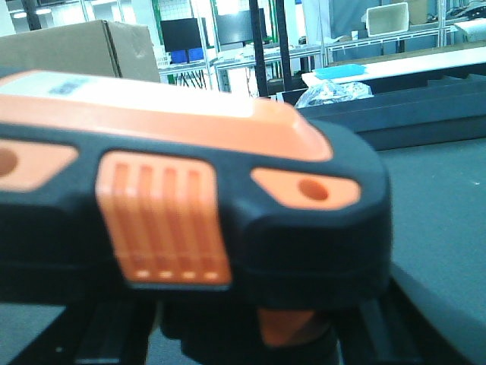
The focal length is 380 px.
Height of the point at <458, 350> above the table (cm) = 18.6
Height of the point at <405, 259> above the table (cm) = 0.0
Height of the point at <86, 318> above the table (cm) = 18.7
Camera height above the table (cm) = 24.1
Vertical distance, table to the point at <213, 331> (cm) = 17.5
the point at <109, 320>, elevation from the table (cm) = 18.6
